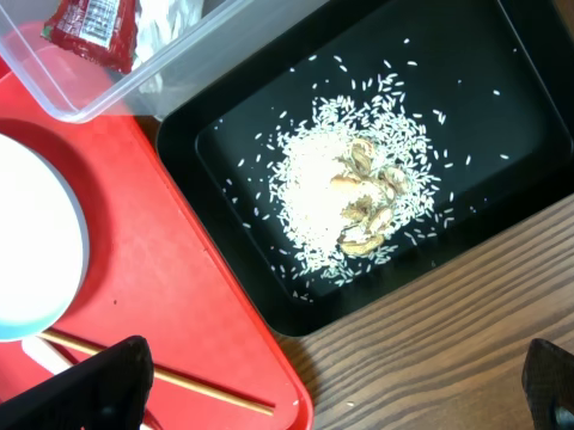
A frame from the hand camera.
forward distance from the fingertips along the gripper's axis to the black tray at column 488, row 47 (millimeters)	224
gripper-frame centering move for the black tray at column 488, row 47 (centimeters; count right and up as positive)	[10.5, 6.5]
